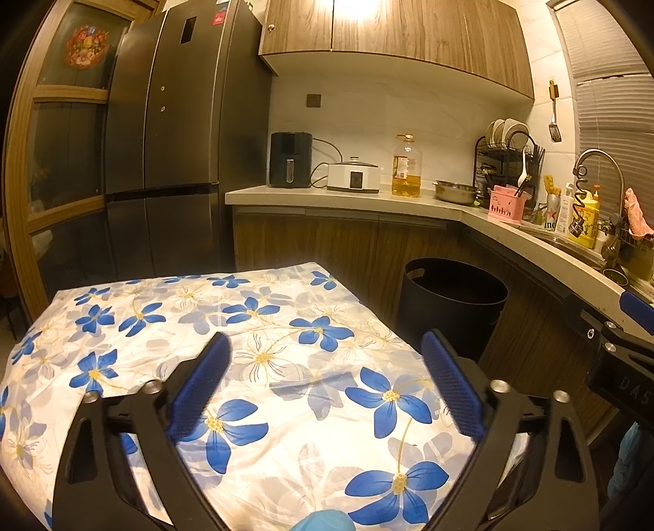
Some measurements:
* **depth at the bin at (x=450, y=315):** 371 mm
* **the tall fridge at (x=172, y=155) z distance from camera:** 801 mm
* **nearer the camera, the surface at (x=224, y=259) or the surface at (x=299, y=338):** the surface at (x=299, y=338)
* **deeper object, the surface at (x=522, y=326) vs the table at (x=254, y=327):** the surface at (x=522, y=326)
